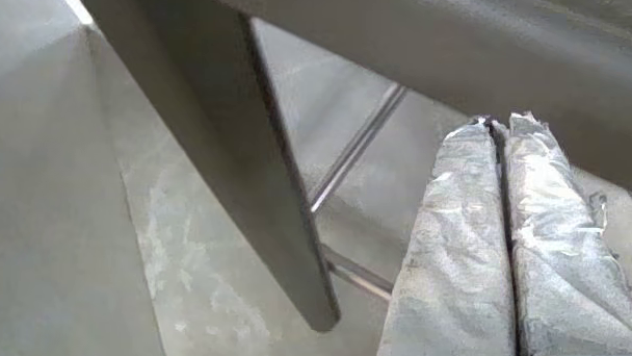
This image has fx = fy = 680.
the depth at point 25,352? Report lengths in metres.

It's 0.463 metres away.

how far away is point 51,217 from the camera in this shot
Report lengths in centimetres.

58.4 centimetres, roughly.

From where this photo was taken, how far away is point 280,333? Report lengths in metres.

Roughly 0.713 metres from the viewpoint.

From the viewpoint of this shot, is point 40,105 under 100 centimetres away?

yes

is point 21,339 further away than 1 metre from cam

no

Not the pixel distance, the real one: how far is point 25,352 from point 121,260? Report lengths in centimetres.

roughly 24.3 centimetres

